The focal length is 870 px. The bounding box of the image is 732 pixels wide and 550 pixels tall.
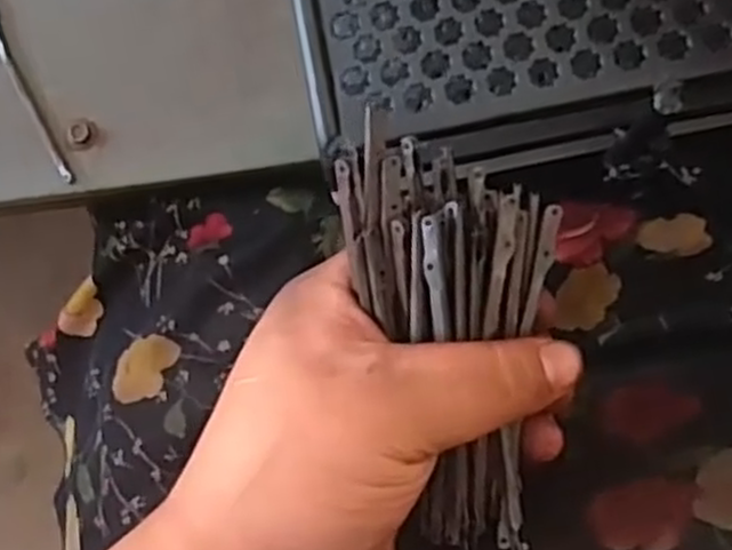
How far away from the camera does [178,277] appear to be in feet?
1.24

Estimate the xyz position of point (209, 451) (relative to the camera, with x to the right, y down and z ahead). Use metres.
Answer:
(-0.043, 0.049, 0.237)

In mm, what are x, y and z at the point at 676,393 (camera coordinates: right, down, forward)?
(104, 41, 309)

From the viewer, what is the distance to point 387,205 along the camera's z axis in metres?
0.23

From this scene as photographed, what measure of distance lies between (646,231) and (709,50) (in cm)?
11.3

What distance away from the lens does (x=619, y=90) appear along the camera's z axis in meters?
0.26

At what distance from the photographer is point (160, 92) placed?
36.9 centimetres

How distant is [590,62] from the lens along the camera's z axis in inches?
10.29

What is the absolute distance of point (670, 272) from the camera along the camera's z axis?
37.7 cm

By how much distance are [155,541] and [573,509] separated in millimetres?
124

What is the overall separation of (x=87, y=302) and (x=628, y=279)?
0.800 feet

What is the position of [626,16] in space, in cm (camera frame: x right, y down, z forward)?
(7.3, -7.3, 26.3)

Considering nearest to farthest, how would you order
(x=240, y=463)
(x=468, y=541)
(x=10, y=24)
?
(x=240, y=463)
(x=468, y=541)
(x=10, y=24)

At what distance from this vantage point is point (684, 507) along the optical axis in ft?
0.85

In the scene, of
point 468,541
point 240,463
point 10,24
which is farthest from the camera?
point 10,24

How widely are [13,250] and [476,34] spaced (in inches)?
32.12

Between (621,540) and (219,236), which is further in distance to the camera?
(219,236)

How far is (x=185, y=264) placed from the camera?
0.38 meters

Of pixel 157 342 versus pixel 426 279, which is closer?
pixel 426 279

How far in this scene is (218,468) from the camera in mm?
229
